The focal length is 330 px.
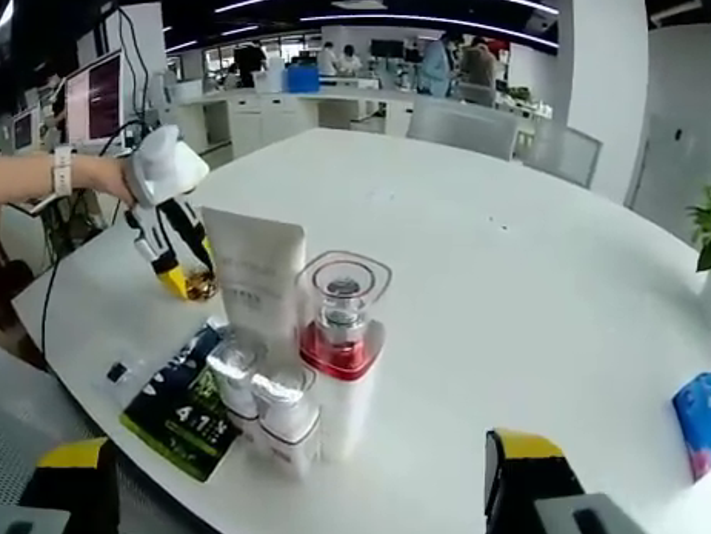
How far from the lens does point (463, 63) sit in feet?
10.828

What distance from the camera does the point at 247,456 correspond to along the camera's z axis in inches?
8.43

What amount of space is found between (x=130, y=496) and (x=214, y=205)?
21.08 inches

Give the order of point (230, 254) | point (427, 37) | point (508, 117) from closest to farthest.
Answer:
point (230, 254)
point (508, 117)
point (427, 37)

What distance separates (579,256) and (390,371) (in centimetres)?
46.8

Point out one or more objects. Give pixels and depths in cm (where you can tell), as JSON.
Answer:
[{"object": "blue packet", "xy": [702, 425]}, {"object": "red-collared clear-capped bottle", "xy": [342, 343]}, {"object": "white pouch", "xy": [256, 276], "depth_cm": 15.2}, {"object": "dark sachet", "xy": [179, 402], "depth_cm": 24.3}]

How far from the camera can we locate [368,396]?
0.606 ft

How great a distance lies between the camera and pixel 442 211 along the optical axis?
59.4cm

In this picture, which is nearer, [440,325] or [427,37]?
[440,325]

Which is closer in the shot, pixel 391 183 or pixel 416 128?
pixel 391 183

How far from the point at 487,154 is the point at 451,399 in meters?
1.023

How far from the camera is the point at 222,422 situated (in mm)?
233

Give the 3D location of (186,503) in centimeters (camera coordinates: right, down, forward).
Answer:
(-12.0, 17.8, 17.0)

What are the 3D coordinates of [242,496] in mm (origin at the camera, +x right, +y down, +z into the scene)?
(-78, 170, 185)

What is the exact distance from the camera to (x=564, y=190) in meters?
0.832

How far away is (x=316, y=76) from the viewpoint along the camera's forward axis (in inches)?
103.42

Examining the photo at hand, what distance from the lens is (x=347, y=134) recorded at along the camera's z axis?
110.7cm

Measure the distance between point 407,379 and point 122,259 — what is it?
0.468 metres
